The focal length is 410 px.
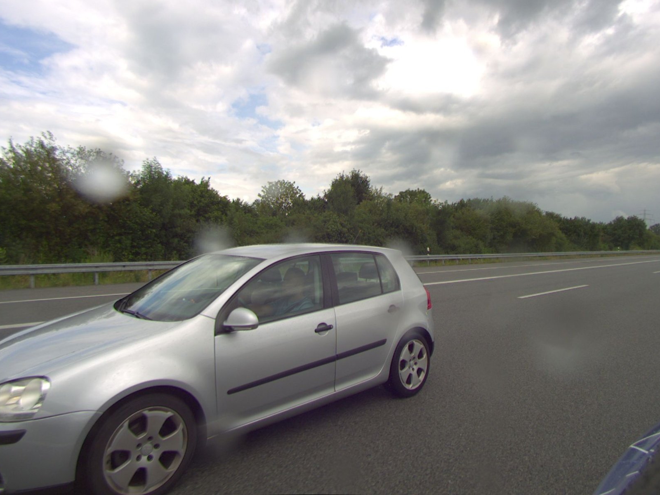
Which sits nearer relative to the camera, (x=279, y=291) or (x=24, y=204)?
(x=279, y=291)

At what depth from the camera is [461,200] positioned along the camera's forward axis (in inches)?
2605

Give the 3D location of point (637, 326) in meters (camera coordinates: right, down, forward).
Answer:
(5.60, 1.37, 7.70)

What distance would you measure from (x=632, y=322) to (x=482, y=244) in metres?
45.4

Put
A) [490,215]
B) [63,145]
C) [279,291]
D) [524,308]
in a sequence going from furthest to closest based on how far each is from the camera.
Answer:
[490,215]
[63,145]
[524,308]
[279,291]

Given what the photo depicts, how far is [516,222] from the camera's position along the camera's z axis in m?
59.4

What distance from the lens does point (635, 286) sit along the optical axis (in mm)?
14852

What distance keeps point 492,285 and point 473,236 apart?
129ft

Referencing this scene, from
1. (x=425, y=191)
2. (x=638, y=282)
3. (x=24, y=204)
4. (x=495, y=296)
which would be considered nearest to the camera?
(x=495, y=296)

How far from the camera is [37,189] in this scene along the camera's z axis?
20.5 metres

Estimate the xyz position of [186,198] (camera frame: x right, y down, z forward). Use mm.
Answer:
(-11849, -3885, 33246)

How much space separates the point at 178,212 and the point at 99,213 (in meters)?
5.17

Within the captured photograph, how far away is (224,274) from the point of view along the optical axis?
4.18m

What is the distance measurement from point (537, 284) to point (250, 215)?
32.3 m

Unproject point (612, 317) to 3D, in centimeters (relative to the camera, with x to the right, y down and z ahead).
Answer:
(570, 135, 852)

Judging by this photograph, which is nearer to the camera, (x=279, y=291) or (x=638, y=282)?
(x=279, y=291)

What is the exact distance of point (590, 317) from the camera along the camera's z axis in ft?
28.4

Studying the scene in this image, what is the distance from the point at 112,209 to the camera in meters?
25.4

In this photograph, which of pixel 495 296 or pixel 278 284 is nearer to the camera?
pixel 278 284

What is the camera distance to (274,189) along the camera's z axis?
5389 cm

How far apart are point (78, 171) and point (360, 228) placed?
2294 centimetres

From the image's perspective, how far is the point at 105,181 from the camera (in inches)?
924

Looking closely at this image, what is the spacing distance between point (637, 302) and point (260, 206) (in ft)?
164
